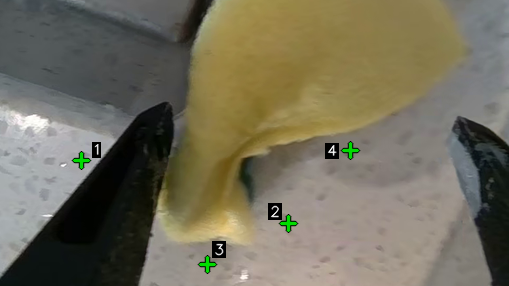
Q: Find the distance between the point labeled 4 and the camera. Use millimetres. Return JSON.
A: {"answer_mm": 155}
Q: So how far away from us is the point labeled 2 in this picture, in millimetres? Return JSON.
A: {"answer_mm": 157}
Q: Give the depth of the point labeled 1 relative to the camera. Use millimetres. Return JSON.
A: {"answer_mm": 135}
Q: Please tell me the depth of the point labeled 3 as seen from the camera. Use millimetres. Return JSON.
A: {"answer_mm": 154}
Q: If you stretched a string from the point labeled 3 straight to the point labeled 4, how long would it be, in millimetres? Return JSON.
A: {"answer_mm": 67}
